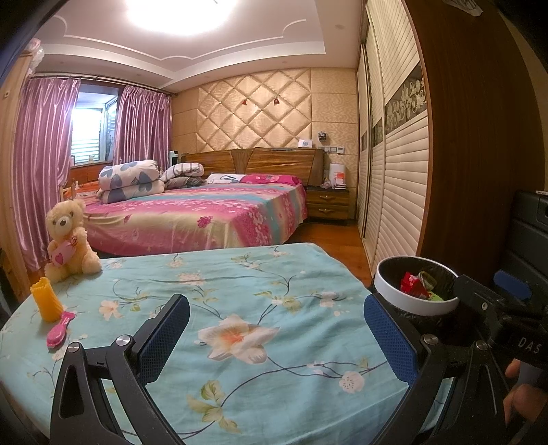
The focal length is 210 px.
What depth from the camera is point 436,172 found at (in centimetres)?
47.4

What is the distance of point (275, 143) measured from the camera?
2.681 m

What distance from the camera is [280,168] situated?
8.216ft

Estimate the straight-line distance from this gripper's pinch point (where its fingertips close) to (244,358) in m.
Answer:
0.129

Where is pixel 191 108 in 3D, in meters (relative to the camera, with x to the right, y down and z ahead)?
(-1.336, -1.972, 2.905)

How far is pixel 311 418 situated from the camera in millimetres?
129

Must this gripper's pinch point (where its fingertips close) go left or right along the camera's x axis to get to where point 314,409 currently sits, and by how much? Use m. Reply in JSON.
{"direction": "right", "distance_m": 0.034}

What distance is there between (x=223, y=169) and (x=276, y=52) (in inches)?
68.75

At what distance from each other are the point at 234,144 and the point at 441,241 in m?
2.874

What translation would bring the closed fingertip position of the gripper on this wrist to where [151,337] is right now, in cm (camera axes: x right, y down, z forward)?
(-4.9, 0.8, -6.0)

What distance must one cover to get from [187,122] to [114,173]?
2.066 m

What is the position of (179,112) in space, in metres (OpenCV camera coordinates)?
(-1.580, -1.967, 2.975)

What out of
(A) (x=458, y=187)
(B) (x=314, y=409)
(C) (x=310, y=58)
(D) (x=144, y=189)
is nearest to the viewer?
(B) (x=314, y=409)

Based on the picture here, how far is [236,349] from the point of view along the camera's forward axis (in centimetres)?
21.8

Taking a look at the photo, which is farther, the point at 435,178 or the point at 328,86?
the point at 328,86

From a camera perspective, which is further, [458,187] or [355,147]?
[355,147]

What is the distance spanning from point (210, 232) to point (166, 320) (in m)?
0.800

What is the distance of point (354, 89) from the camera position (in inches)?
88.46

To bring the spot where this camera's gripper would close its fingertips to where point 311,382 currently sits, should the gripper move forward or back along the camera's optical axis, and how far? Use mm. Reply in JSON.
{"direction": "forward", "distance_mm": 36}

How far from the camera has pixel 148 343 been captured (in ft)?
0.219

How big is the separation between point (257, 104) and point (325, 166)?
1.306m

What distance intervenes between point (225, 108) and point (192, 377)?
3.311 meters

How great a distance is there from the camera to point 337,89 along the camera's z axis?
2313mm

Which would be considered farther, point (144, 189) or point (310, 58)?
point (310, 58)

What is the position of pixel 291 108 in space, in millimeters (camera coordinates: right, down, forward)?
(219, -1618, 2537)

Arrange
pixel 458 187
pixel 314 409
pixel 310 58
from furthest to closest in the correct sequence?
1. pixel 310 58
2. pixel 458 187
3. pixel 314 409

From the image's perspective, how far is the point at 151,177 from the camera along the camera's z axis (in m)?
1.556
